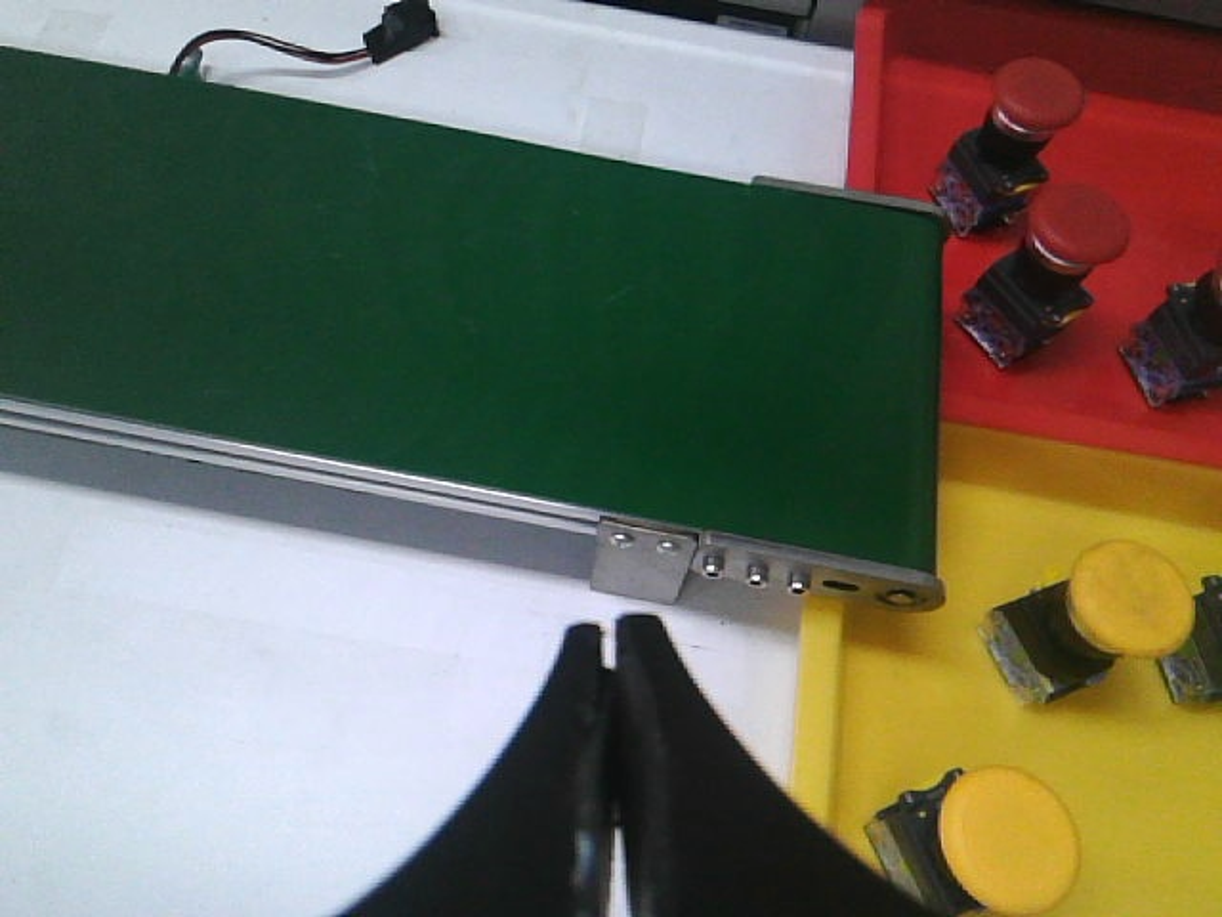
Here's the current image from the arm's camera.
(1) Which vertical edge of the frame is the closest one to the yellow tray at (905, 702), left or right?
[A] left [B] right
Solution: [B] right
(2) If the robot must leave behind whichever item appears nearer the top of the photo, which of the red button at (1037, 94) or the yellow button at (1131, 600) does it take?
[A] the red button [B] the yellow button
Solution: [B] the yellow button
